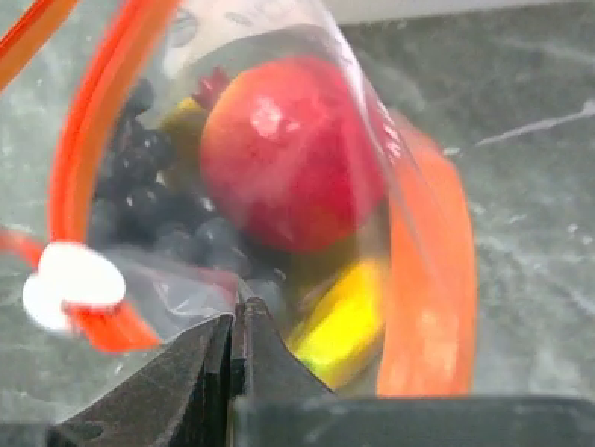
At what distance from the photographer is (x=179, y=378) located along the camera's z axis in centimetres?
9.2

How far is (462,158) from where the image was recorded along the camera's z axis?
1.344 feet

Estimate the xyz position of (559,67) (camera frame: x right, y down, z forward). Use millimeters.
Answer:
(173, -104, 446)

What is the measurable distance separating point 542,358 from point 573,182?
115mm

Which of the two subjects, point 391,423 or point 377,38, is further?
point 377,38

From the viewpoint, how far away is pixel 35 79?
1.350 ft

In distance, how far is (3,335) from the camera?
0.341 meters

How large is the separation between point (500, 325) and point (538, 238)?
0.060m

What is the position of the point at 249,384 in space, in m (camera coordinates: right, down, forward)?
(-0.007, 0.022, 0.089)

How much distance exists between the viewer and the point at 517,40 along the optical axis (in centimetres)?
45.2

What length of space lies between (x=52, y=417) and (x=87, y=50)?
0.762ft

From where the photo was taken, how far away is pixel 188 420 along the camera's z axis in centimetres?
7.8

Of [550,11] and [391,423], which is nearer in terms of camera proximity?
[391,423]

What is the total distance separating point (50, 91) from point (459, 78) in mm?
264

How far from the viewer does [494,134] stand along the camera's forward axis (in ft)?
1.374

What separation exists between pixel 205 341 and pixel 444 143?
1.082ft

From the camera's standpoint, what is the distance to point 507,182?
405 mm

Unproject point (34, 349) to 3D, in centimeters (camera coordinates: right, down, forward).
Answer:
(-14.0, 6.7, 34.0)

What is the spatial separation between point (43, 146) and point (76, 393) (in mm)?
153

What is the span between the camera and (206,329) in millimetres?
116
